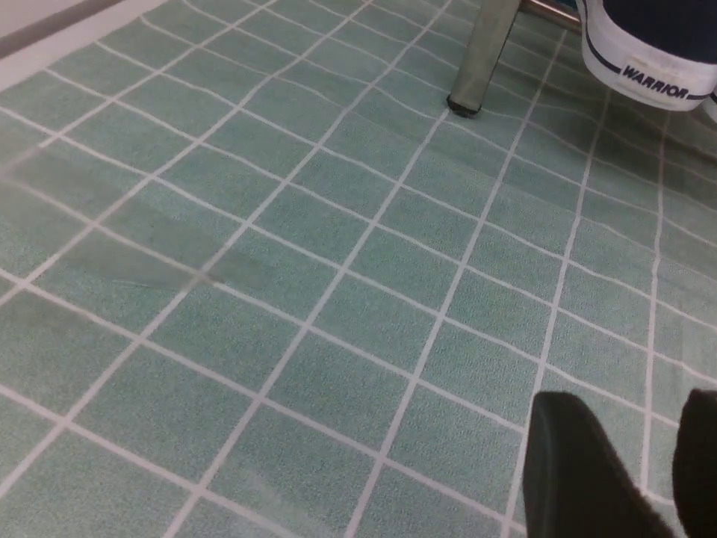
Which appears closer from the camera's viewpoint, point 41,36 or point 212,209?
point 212,209

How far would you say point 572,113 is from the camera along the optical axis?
16.71 inches

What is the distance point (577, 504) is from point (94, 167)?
0.240m

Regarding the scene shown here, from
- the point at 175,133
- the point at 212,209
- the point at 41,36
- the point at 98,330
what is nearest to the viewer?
the point at 98,330

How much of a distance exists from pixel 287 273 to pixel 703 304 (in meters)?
0.201

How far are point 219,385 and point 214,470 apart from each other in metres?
0.029

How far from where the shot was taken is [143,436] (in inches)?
7.69

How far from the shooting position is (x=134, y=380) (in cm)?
20.7

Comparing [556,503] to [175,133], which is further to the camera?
[175,133]

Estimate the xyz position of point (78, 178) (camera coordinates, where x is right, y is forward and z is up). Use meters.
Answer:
(-0.107, 0.262, 0.035)

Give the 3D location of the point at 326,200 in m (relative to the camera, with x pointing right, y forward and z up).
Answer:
(-0.014, 0.295, 0.030)

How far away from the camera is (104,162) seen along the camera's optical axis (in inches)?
10.74

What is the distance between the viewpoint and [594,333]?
0.283 metres

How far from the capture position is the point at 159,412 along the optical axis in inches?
7.95

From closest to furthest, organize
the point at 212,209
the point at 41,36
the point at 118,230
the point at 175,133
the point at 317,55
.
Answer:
the point at 118,230 → the point at 212,209 → the point at 175,133 → the point at 41,36 → the point at 317,55

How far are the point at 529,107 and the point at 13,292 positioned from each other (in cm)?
30.9

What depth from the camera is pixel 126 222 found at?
25.3 centimetres

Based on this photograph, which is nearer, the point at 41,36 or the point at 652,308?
the point at 652,308

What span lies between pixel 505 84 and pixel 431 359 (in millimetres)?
244

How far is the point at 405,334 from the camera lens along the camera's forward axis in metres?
0.252

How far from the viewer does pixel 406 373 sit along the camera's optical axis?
0.782 ft

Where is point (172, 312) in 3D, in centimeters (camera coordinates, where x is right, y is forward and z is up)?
(-6.3, 22.9, -1.5)
